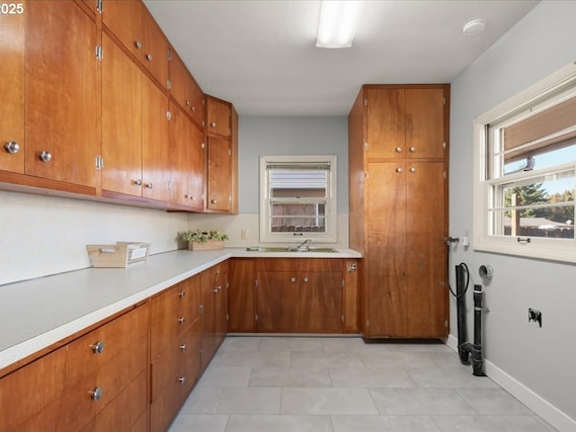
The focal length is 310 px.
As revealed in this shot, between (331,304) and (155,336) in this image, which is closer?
(155,336)

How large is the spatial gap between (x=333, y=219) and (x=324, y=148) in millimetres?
907

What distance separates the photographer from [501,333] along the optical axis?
88.0 inches

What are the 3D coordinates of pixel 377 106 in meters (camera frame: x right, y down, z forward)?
(0.89, -1.09, 3.03)

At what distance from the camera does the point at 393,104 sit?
3028 mm

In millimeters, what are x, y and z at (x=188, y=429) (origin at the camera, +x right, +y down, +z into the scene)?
(-574, 1245, 1826)

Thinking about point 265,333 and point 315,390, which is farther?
point 265,333

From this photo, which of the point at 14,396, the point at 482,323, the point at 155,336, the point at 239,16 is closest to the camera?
the point at 14,396

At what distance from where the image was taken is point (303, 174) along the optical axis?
3.96 metres

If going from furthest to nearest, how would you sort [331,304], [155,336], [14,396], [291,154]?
1. [291,154]
2. [331,304]
3. [155,336]
4. [14,396]

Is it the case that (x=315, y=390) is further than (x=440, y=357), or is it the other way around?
(x=440, y=357)

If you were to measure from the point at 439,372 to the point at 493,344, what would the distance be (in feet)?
1.56

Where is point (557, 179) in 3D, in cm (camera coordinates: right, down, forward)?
(166, -23, 183)

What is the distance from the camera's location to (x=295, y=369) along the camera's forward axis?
8.36 feet

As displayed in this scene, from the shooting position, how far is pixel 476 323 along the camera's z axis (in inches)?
94.9

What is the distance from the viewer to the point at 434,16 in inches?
79.6

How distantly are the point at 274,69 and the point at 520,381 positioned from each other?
3.08 meters

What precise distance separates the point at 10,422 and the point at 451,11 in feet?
9.17

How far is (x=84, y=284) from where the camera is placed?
1.47 meters

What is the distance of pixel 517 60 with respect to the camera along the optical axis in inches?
81.6

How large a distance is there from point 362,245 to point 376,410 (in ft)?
4.89

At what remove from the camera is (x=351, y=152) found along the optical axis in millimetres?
3665

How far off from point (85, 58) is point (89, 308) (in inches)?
45.3
